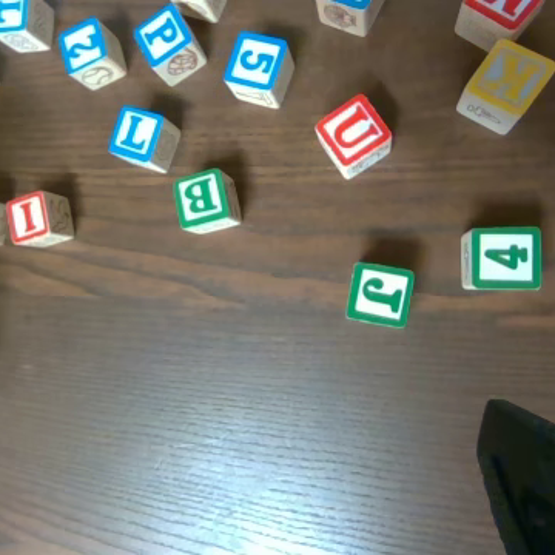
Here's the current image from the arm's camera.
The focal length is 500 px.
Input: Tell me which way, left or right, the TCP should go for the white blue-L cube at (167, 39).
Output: Going by the photo, left.
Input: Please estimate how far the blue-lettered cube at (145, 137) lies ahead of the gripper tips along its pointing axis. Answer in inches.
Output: 9.4 in along the approach axis.
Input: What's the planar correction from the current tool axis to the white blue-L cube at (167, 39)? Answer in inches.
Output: Go 1.0 in left and 3.0 in up.
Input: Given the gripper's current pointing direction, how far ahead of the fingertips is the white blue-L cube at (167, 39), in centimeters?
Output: Looks like 26.1 cm.
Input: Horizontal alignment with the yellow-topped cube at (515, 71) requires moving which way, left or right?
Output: Right for the yellow-topped cube at (515, 71).
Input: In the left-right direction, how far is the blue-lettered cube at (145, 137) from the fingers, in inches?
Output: Best guess: 1.5 in left.
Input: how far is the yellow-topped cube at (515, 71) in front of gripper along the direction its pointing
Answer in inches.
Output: Close to 7.5 in.
